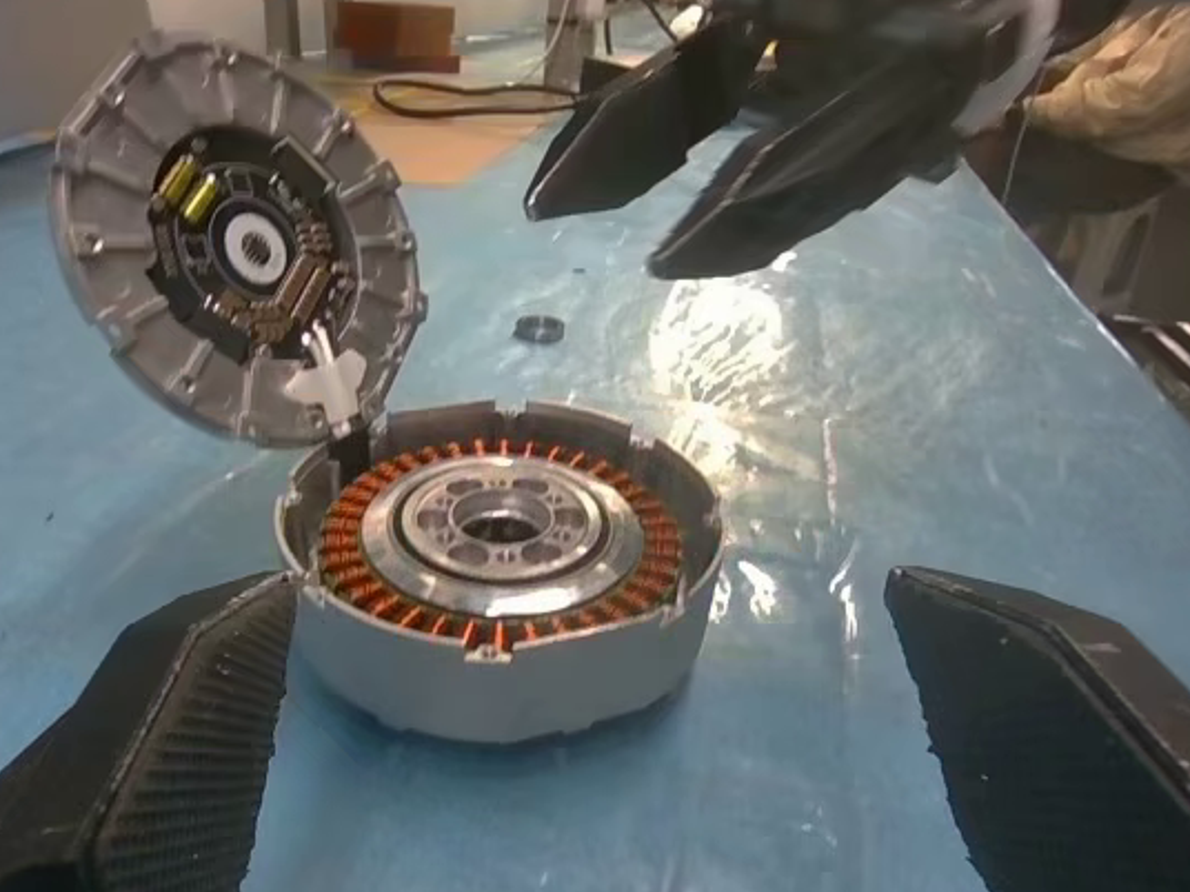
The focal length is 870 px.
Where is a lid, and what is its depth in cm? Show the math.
Location: (236, 240)
Edges: (86, 93), (384, 391)
Size in pixels = √((384 - 86)² + (391 - 93)²) = 421 px
Actual size ≈ 8.7 cm
Depth = focal length · actual size / size in pixels = 870 · 8.7 / 421 = 18.0 cm
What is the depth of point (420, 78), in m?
0.851
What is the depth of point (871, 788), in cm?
17.1
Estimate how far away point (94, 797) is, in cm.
6.1
